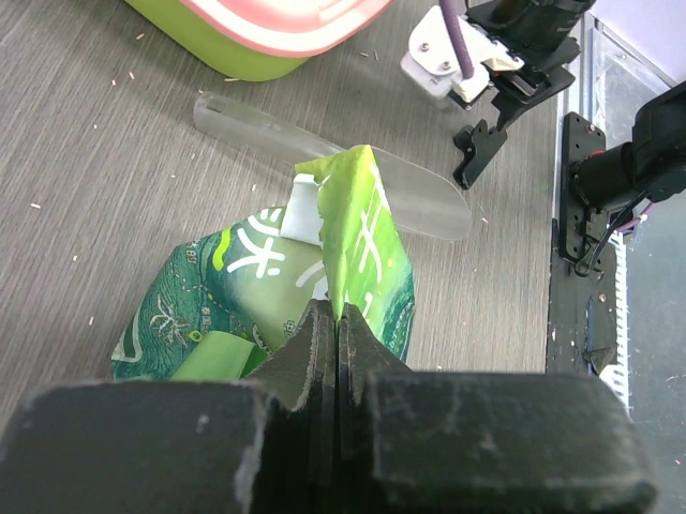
Estimate the distance from the camera to the green printed foil bag at (269, 283).
~16 cm

What is the distance between the camera and the surface at (404, 321)?
~20 cm

What's the distance to the surface at (130, 123) from the camera position?
~29 cm

Estimate how far from the lens the surface at (607, 334) is.
~46 cm

